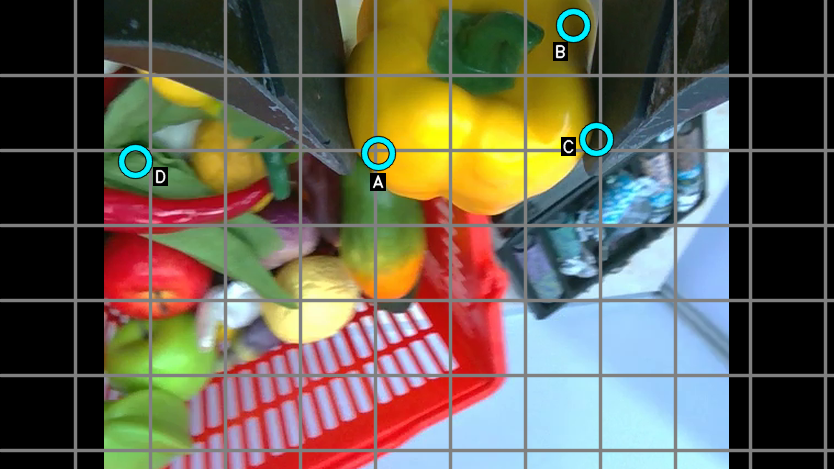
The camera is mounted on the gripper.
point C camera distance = 12 centimetres.
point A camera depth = 13 centimetres.
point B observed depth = 12 centimetres.
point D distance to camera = 31 centimetres.
